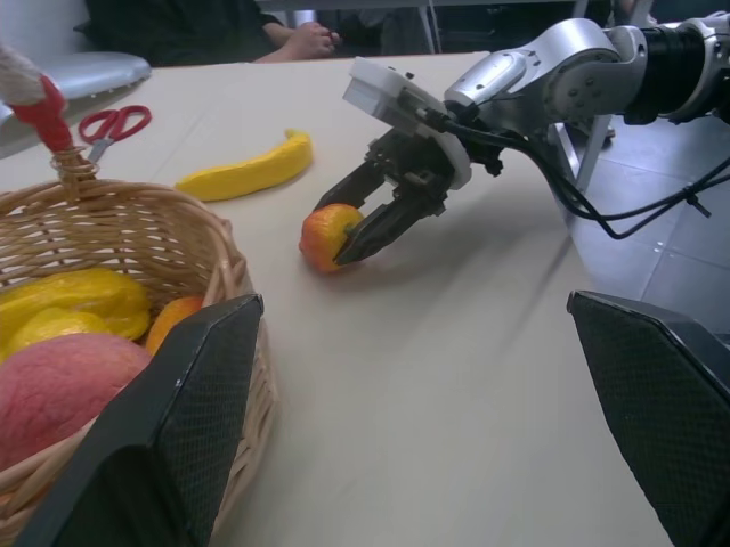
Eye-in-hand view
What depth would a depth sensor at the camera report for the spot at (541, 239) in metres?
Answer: 0.378 m
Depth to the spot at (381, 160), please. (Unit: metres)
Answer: 0.342 m
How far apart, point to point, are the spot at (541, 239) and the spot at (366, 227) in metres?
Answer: 0.158 m
